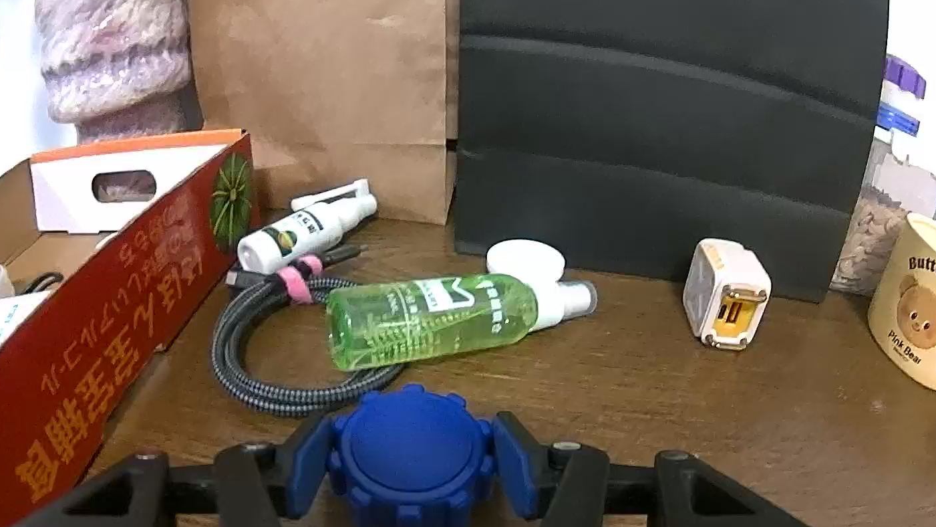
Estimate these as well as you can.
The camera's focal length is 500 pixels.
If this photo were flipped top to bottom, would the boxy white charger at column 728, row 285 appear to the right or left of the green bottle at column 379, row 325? right
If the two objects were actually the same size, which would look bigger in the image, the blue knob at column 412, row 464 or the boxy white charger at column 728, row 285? the blue knob
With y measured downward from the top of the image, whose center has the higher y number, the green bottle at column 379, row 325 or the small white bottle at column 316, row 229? the green bottle
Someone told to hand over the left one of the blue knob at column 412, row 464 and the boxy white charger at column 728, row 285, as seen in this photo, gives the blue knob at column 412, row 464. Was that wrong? no
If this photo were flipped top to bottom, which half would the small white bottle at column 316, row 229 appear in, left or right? left
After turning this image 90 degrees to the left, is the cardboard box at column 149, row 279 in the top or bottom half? bottom
